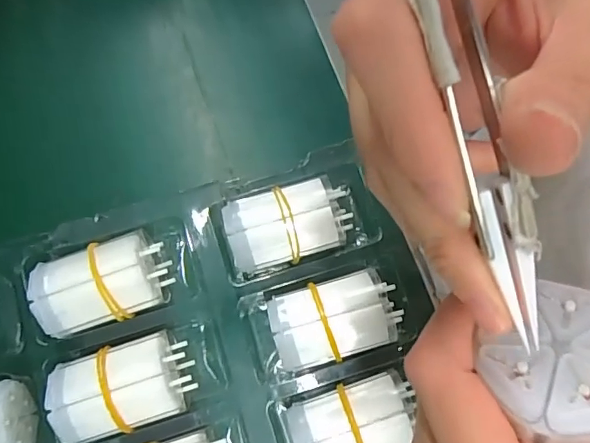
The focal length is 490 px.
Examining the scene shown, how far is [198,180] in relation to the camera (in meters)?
0.290

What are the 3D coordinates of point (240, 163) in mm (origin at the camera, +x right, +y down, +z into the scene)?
(-32, -34, 294)

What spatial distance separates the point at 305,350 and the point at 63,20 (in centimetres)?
25.7

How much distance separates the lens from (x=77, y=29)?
0.314 m

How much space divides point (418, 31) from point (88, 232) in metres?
0.212

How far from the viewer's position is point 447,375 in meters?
0.121

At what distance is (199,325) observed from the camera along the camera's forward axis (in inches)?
10.80

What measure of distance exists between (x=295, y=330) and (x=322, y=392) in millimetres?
35

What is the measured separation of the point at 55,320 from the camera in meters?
0.238

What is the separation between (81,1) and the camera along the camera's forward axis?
1.036ft

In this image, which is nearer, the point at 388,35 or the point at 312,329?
the point at 388,35

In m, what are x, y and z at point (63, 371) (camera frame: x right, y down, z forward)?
(-0.112, 0.072, 0.237)

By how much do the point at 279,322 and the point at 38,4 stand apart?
25.5 cm

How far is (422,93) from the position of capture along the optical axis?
96mm

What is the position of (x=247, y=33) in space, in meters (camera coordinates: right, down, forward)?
(-0.031, -0.123, 0.322)

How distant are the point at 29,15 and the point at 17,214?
0.131m

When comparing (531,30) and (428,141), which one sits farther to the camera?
(531,30)

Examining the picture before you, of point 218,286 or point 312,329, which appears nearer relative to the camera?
point 312,329

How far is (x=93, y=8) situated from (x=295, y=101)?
0.143 metres

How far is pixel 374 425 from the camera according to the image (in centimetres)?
22.8

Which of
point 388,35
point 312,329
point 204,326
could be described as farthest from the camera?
point 204,326

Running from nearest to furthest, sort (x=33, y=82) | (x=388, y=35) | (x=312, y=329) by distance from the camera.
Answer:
(x=388, y=35) < (x=312, y=329) < (x=33, y=82)

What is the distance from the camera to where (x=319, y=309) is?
24.1 cm
